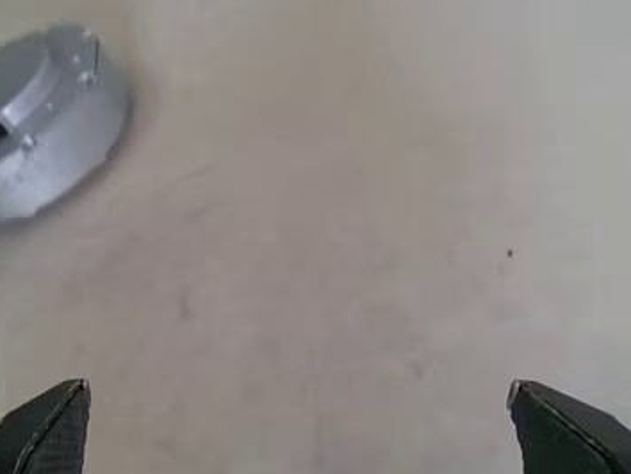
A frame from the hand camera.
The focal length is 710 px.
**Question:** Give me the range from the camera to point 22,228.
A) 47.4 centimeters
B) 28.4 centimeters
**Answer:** B)

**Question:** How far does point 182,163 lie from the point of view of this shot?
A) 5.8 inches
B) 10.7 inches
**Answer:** B)

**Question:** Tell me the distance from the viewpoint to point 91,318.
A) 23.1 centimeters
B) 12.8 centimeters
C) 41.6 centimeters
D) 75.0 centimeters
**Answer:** A)

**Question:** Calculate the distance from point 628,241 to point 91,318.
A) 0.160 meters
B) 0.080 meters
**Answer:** A)

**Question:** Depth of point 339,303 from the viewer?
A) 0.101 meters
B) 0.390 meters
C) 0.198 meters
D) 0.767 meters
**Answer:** C)

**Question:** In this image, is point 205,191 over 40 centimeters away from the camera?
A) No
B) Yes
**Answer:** A)

